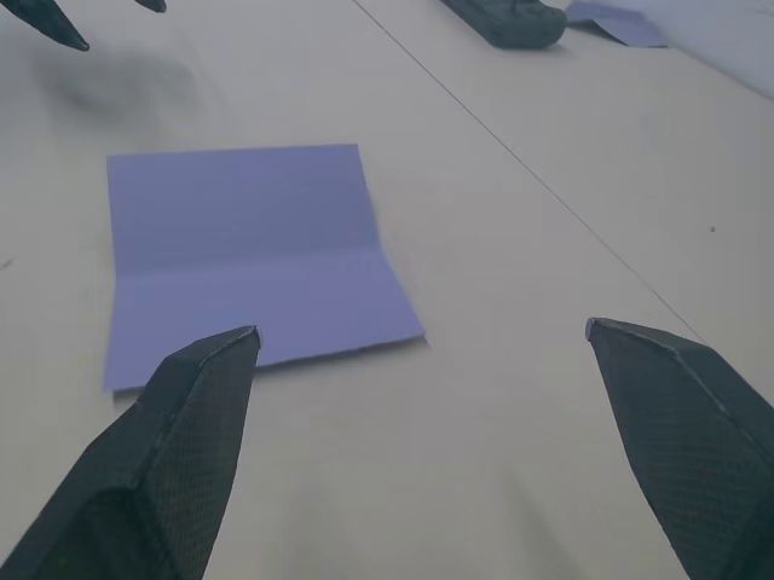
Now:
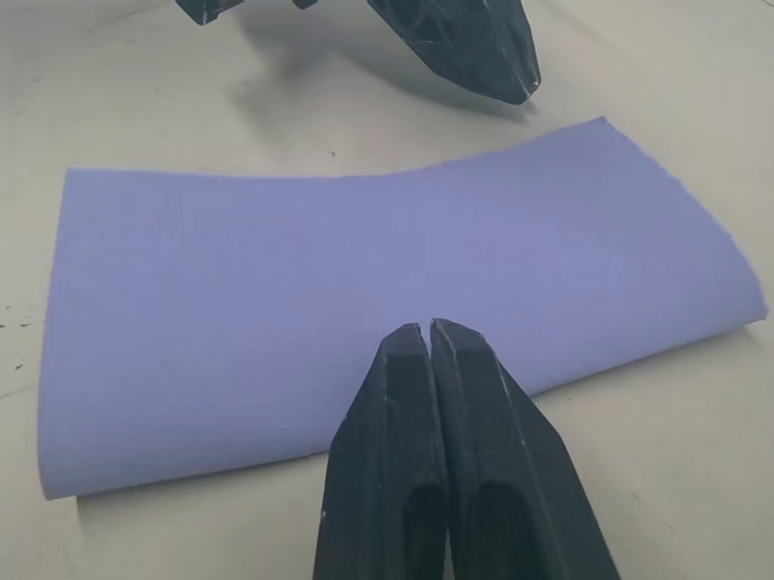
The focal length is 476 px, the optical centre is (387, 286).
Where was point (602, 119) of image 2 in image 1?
[360, 157]
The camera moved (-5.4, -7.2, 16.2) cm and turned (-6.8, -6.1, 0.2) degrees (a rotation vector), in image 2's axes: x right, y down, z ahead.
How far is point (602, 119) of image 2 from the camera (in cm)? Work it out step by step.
In image 1: (360, 157)
Lens distortion: small
Corrected for the turn = (360, 157) rotated by (6.8, 6.1, -0.2) degrees = (410, 94)
Disparity in x = 410 - 602 = -192 px
Pixels from centre = 410 - 387 = 23 px
Depth = (focal length * move right - pixels from centre * move ahead) / disparity = (476 * (-5.4) - 23 * 16.2) / (-192) = (-2570.4 - 372.6) / (-192) = -2943 / (-192) = 15.3 cm
